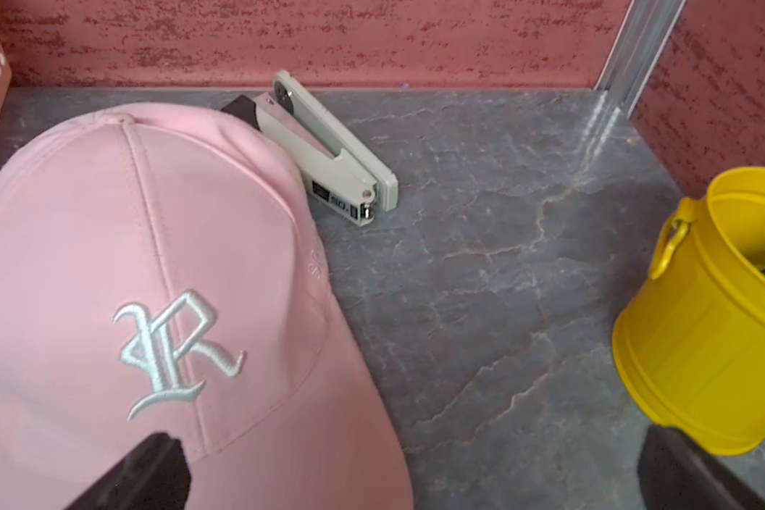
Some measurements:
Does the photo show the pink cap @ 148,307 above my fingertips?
yes
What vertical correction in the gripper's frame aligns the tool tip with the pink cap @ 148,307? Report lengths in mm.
36 down
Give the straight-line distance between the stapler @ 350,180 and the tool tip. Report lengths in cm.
25.1
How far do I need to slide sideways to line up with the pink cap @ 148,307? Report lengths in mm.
101 left
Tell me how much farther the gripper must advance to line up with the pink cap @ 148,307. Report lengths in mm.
84
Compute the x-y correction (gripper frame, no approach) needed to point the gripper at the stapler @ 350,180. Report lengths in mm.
41 left, 62 down
